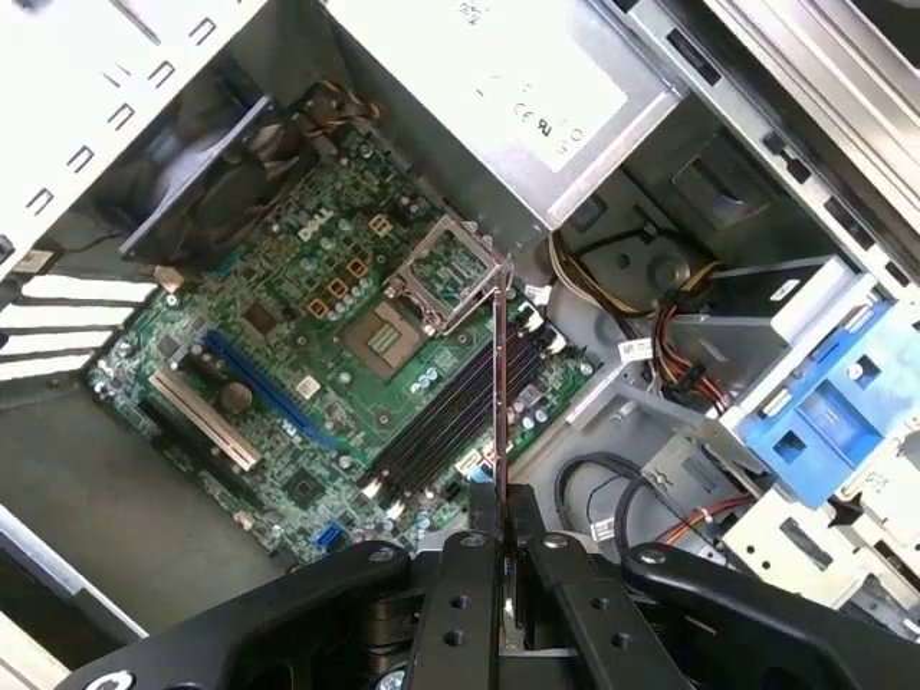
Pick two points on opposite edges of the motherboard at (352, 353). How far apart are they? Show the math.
Real size ≈ 24.8 cm
Edges: (219, 502), (468, 225)
Size in pixels = √((468 - 219)² + (502 - 225)²) = 372 px
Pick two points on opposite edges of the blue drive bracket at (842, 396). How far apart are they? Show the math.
Real size ≈ 4.5 cm
Edges: (807, 359), (883, 439)
Size in pixels = √((883 - 807)² + (439 - 359)²) = 110 px
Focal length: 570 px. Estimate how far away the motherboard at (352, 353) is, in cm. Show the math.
Distance = focal length · real size / size in pixels = 570 · 24.8 / 372 = 38.0 cm
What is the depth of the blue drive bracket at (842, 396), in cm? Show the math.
Distance = focal length · real size / size in pixels = 570 · 4.5 / 110 = 23.3 cm
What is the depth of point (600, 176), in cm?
23.3
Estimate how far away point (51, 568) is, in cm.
22.7
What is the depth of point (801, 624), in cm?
8.5
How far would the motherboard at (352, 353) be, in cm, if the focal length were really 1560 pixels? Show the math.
Distance = focal length · real size / size in pixels = 1560 · 24.8 / 372 = 104.0 cm
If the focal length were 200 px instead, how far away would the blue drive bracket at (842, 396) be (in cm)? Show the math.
Distance = focal length · real size / size in pixels = 200 · 4.5 / 110 = 8.2 cm
